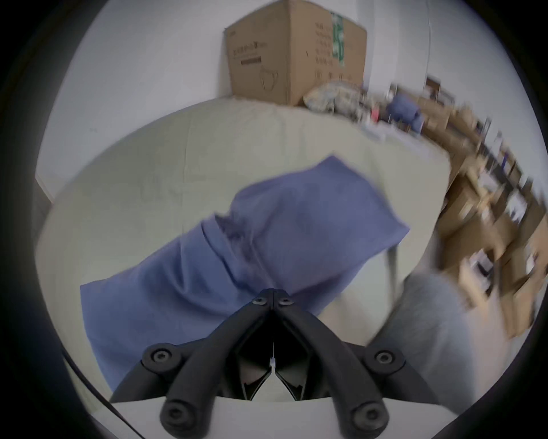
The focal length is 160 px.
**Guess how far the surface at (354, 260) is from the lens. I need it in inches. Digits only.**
6.1

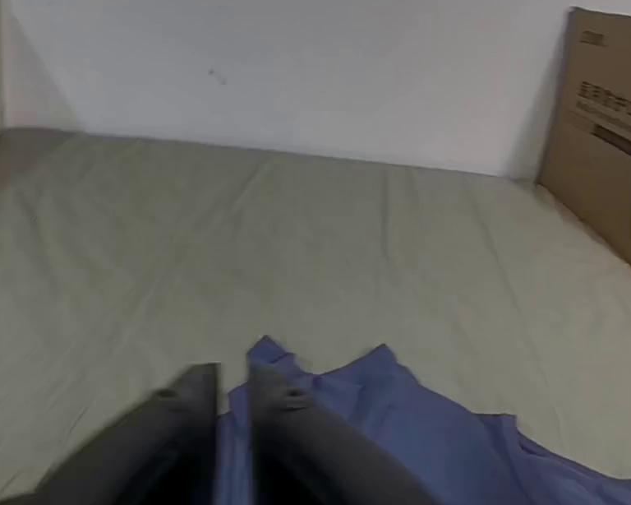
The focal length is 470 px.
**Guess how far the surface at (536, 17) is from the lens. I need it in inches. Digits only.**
40.9

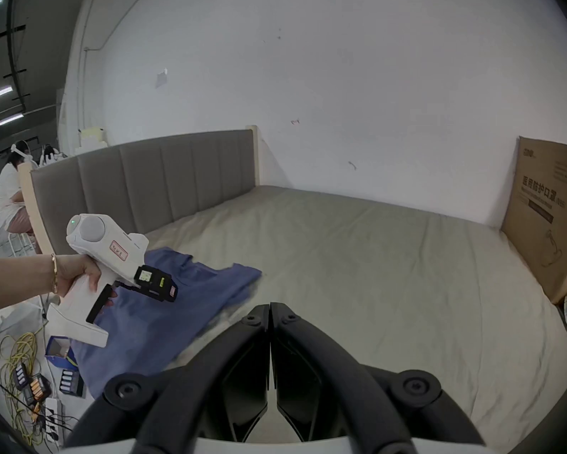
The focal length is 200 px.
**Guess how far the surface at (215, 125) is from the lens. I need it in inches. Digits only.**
50.5

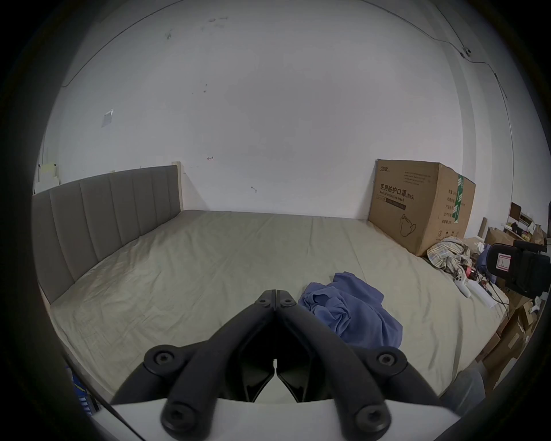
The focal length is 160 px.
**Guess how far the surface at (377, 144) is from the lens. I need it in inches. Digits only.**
39.6

